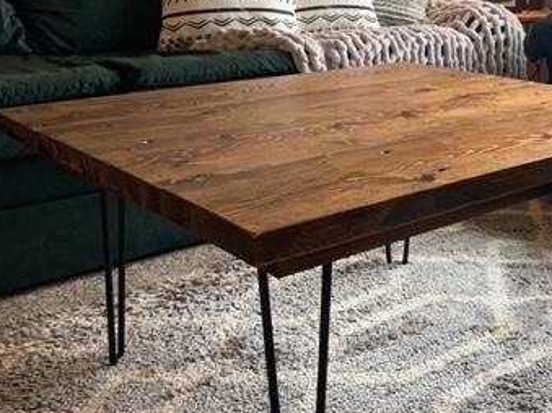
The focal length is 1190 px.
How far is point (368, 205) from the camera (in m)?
1.800
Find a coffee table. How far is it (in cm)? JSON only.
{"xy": [344, 173], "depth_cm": 191.1}
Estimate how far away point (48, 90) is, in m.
2.601
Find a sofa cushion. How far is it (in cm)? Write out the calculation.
Position in the image: (196, 67)
Opposite edges: (103, 64), (292, 62)
Span in pixels = √((292 − 103)² + (64 − 62)²) = 189 px
Actual span ≈ 44.8 cm
Distance from the camera = focal length × actual span ÷ span in pixels = 1190 × 44.8 ÷ 189 = 282.1 cm
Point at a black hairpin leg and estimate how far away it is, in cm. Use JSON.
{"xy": [319, 394], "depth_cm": 194.5}
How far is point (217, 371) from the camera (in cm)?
233.9
